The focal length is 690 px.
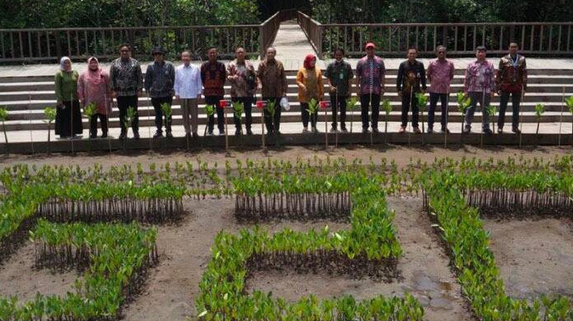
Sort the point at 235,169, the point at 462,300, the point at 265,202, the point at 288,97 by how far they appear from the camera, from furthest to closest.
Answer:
the point at 288,97 → the point at 235,169 → the point at 265,202 → the point at 462,300

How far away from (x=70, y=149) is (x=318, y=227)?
19.2 ft

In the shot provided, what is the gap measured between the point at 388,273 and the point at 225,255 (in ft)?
5.51

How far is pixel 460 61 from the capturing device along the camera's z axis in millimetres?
17569

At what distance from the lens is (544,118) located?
14.1 m

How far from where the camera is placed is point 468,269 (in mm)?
6287

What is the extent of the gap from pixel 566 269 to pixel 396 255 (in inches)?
70.6

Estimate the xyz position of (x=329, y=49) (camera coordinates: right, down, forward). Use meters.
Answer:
(1.19, -3.04, 18.74)

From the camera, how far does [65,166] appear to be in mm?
11433

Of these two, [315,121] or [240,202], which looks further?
[315,121]

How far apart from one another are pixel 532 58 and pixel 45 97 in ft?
40.8

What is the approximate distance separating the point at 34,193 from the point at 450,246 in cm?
518

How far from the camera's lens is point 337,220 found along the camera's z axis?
879cm

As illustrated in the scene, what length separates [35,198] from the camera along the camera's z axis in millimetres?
8710

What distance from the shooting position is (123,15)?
21.2 meters

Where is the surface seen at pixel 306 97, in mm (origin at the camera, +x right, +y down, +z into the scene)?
(367, -1183, 12768)

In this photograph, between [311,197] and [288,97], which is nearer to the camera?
[311,197]

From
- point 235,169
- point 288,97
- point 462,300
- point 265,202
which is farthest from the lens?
point 288,97

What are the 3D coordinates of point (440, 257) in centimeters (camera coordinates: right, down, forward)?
(169, 106, 752)

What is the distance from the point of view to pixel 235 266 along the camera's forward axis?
6761 millimetres

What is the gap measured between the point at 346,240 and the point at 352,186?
1838 mm

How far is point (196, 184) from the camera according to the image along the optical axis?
406 inches
